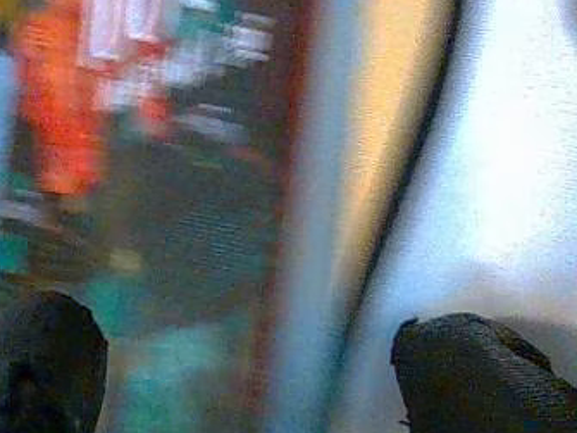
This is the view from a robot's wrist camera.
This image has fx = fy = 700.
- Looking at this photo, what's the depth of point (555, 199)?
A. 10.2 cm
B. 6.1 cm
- A
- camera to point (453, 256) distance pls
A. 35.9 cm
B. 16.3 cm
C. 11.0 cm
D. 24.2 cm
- C
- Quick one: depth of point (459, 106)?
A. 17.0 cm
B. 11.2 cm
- B
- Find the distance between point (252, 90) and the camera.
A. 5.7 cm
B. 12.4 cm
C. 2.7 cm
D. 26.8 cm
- B
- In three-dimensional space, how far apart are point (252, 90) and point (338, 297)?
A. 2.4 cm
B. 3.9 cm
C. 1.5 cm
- B
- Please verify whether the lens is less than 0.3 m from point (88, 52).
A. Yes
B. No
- A
